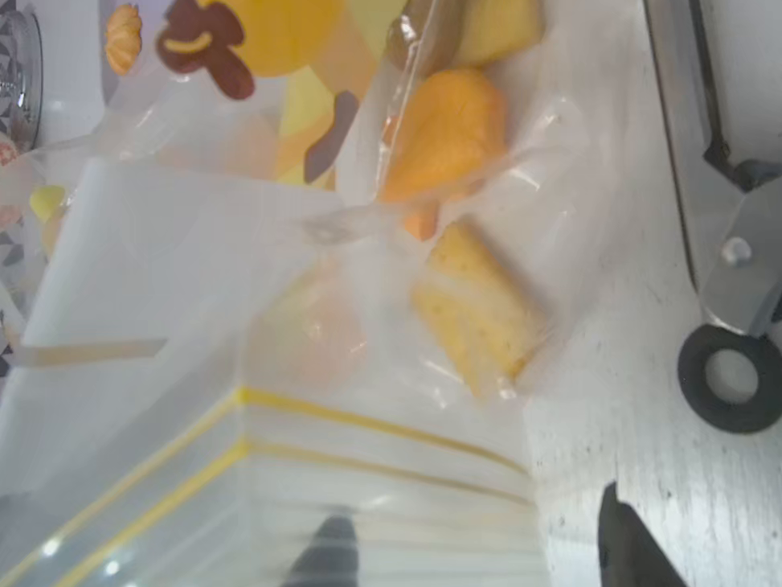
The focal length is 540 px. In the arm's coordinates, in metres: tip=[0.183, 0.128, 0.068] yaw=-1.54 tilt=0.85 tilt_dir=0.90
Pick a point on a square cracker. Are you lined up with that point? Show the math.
Square cracker: at (477, 304)
Where the gripper would land if it went straight down: (586, 440)
Gap right in the picture: about -0.029 m
Gap up in the picture: about 0.031 m
Picture right, in the arm's axes = (cos(yaw), sin(yaw)) = (cos(-1.54), sin(-1.54)) = (0.031, -1.000)
Picture up, in the arm's axes = (-sin(yaw), cos(yaw)) = (1.000, 0.031)
Move = gap right * picture right + gap up * picture up = -0.029 * (0.031, -1.000) + 0.031 * (1.000, 0.031) = (0.030, 0.030) m
Goal = tip + move = (0.183, 0.128) + (0.030, 0.030) = (0.213, 0.158) m
Length of the move = sqrt(0.030^2 + 0.030^2) = 0.042 m
Lined up (within 0.02 m)? 0.042 >= 0.02, so no
